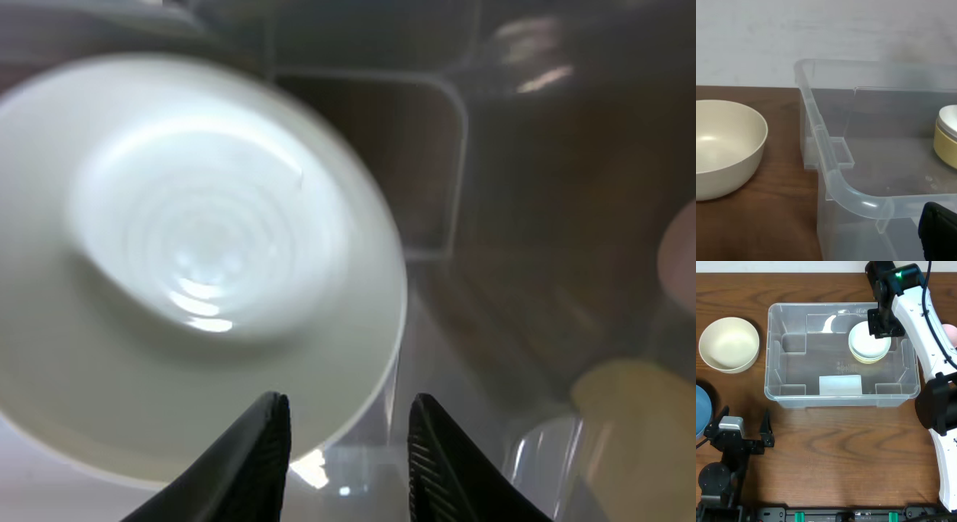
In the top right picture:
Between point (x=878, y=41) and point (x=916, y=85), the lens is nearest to point (x=916, y=85).
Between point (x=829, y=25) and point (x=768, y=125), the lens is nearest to point (x=768, y=125).
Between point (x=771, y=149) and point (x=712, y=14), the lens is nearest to point (x=771, y=149).
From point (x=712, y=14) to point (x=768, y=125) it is 26.3 cm.
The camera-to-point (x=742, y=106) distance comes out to 35.2 cm.
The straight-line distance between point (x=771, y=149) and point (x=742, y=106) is 8.1 cm.
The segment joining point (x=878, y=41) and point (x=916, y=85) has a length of 21.6 cm.
